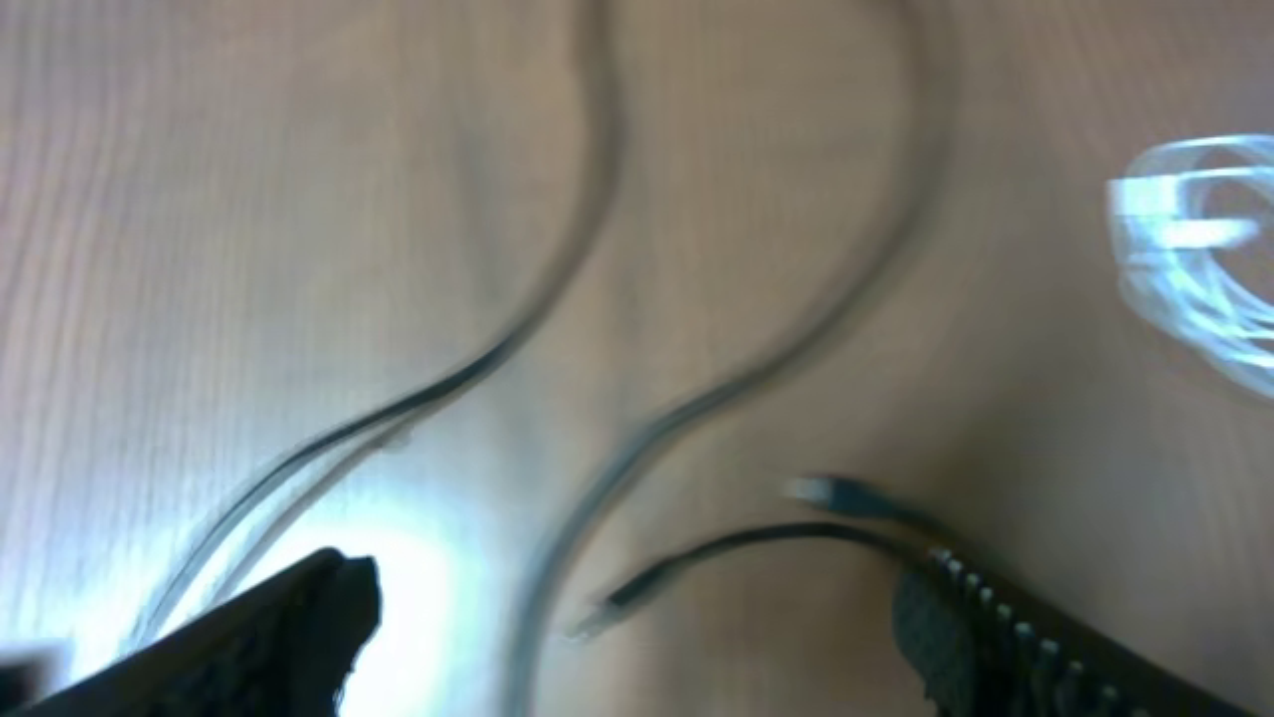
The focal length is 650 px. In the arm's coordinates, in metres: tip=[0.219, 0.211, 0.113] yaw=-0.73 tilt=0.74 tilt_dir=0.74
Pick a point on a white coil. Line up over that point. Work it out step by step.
White coil: at (1183, 291)
Where the gripper would land: (605, 564)
Gap right in the image ≈ 0.227 m
Gap up in the image ≈ 0.104 m
Image right, in the arm's axes = (cos(yaw), sin(yaw)) = (cos(-0.73), sin(-0.73)) = (0.745, -0.667)
Image up, in the arm's axes = (-sin(yaw), cos(yaw)) = (0.667, 0.745)
Move = gap right · image right + gap up · image up = 0.227 · (0.745, -0.667) + 0.104 · (0.667, 0.745) = (0.238, -0.074) m
New position = tip + move = (0.219, 0.211) + (0.238, -0.074) = (0.457, 0.137) m
Length of the move = √(0.238² + (-0.074)²) = 0.249 m
Already lined up (within 0.02 m)? 0.249 ≥ 0.02, so no
